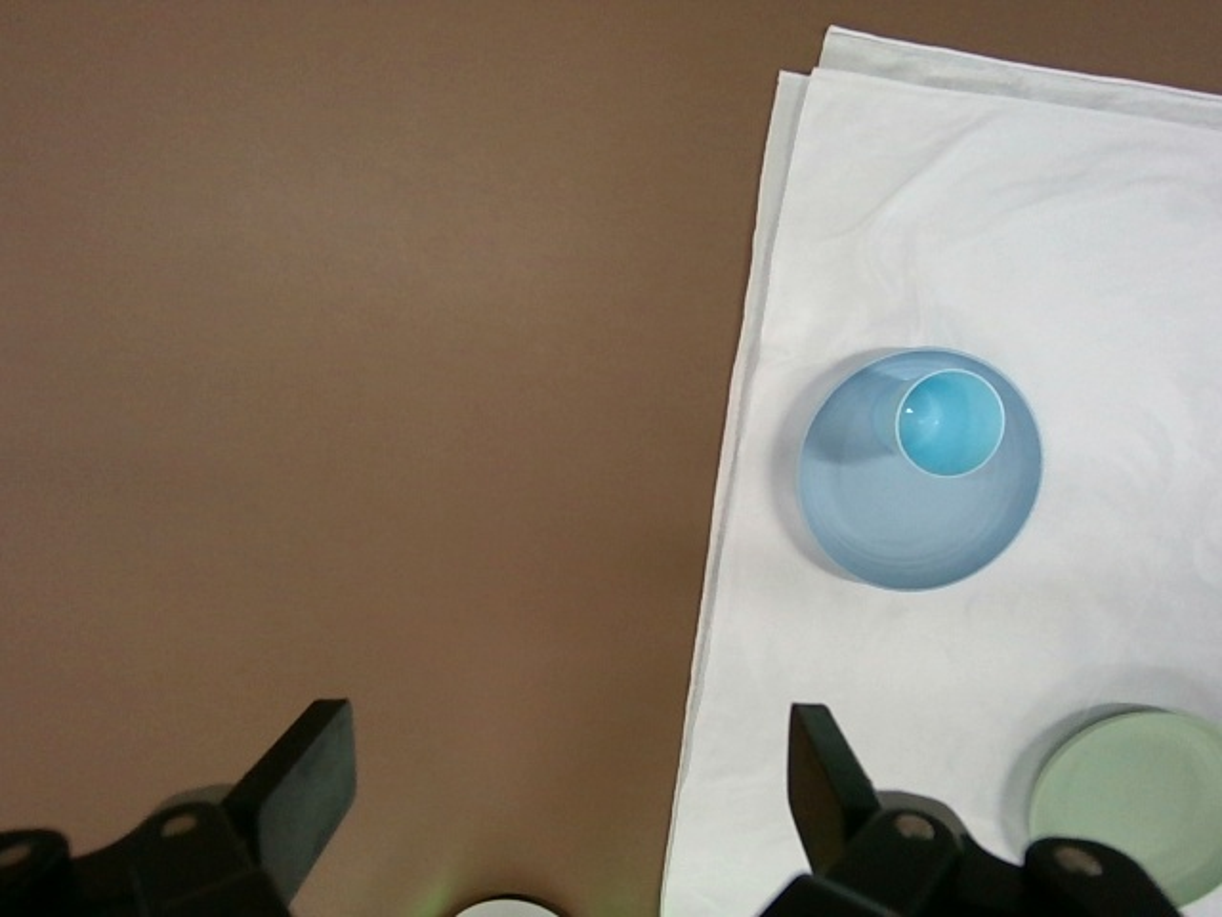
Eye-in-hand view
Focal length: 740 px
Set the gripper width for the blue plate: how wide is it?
approximately 19.7 cm
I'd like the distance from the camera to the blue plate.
approximately 61.1 cm
